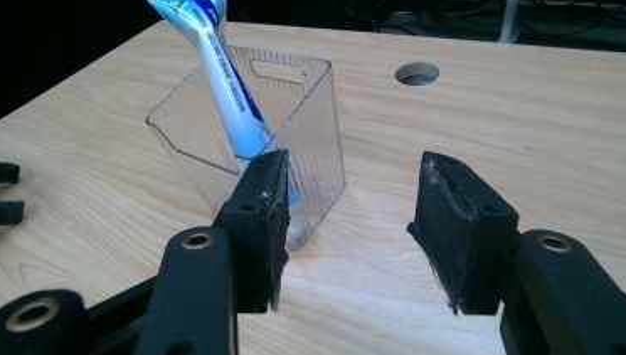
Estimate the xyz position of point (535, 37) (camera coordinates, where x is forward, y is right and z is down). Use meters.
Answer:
(1.538, 0.972, -0.608)

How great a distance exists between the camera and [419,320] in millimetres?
229

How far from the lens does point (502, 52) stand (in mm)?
408

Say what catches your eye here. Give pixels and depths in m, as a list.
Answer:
- holder [317, 133]: 0.246 m

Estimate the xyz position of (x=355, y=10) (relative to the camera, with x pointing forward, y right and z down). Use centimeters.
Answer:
(173.8, 20.8, -80.5)

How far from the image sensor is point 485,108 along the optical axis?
1.144 feet

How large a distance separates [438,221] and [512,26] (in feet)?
5.527

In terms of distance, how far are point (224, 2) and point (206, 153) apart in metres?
0.120

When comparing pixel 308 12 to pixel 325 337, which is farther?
pixel 308 12

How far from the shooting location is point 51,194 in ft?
1.320

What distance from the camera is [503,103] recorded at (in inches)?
13.70

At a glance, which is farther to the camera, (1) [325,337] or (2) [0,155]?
(2) [0,155]

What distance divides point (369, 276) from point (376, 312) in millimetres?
25

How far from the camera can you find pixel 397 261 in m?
0.259

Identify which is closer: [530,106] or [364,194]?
[364,194]

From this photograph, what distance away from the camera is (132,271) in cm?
30.5

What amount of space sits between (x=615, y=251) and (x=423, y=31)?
5.688 ft

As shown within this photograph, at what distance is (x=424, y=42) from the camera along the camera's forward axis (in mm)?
458
